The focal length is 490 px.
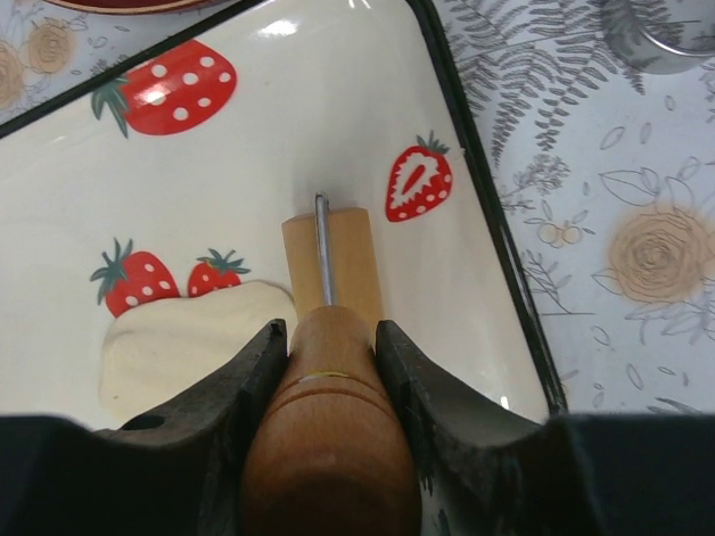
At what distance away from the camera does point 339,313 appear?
16.0cm

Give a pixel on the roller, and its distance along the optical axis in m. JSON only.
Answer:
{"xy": [331, 448], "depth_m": 0.078}

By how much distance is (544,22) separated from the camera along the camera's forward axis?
0.734ft

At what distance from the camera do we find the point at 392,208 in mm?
243

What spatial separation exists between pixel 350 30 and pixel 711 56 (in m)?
0.156

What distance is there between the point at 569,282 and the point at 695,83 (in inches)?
3.91

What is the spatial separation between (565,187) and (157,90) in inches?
8.27

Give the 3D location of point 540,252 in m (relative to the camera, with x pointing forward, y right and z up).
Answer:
(0.235, 0.086, 0.007)

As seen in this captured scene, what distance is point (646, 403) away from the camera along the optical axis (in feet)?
0.772

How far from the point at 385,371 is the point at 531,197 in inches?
5.72

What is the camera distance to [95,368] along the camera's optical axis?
0.284m

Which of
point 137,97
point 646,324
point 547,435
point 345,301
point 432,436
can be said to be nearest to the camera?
point 547,435

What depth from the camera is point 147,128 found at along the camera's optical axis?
261mm

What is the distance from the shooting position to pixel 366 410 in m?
0.089

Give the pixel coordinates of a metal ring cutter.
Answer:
(696, 22)

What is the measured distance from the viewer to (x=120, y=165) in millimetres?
267

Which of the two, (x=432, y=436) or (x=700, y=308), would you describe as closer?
(x=432, y=436)

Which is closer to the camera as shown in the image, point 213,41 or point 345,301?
point 345,301

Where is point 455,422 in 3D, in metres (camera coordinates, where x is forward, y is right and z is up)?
(0.076, 0.015, -0.024)
